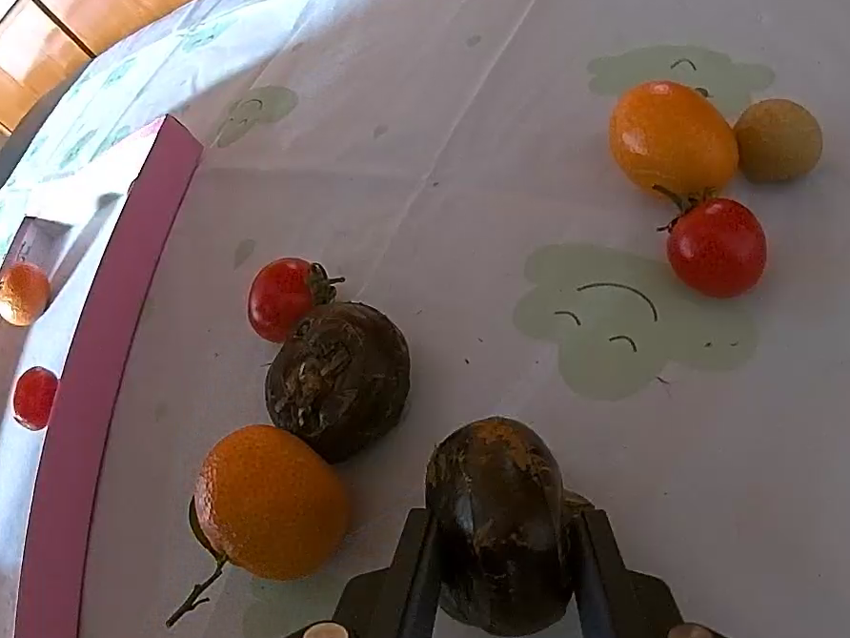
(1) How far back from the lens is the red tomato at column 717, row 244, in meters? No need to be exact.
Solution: approx. 0.13 m
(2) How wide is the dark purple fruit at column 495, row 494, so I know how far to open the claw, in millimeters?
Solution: approx. 25 mm
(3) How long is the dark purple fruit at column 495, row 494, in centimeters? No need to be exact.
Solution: approx. 4 cm
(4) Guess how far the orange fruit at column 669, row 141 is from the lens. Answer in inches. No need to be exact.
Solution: approx. 6 in
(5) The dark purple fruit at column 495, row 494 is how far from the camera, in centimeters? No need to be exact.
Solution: approx. 11 cm
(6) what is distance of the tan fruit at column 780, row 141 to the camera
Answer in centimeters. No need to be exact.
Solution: approx. 14 cm
